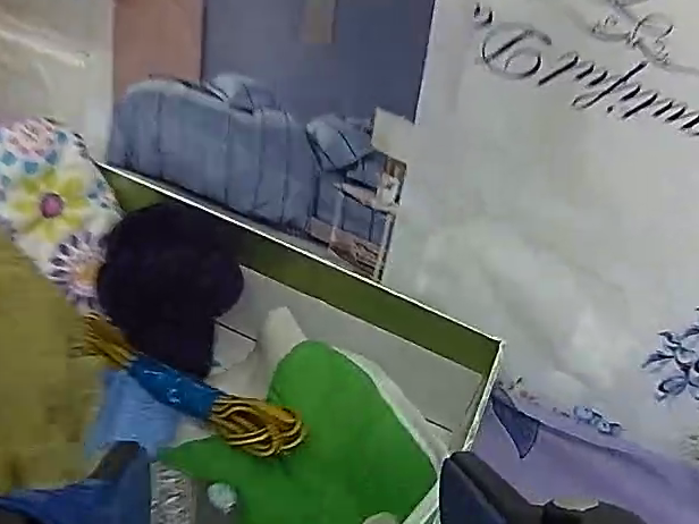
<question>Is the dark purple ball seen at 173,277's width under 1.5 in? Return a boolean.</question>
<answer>false</answer>
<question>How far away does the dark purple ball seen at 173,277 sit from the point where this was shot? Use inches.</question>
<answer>around 14.7 in</answer>
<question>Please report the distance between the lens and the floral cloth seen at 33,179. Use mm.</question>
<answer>around 386 mm</answer>
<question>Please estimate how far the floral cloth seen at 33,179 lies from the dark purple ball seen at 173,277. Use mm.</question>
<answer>around 84 mm</answer>
